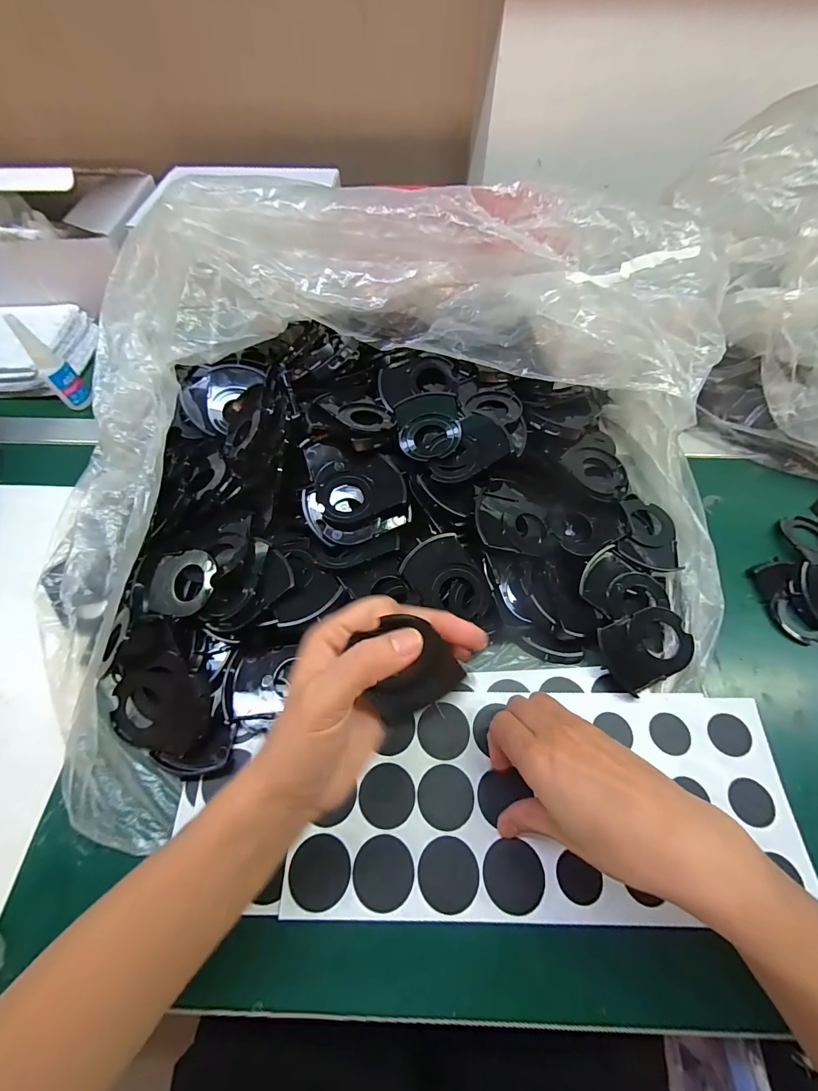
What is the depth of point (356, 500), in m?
0.347
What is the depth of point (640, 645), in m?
0.324
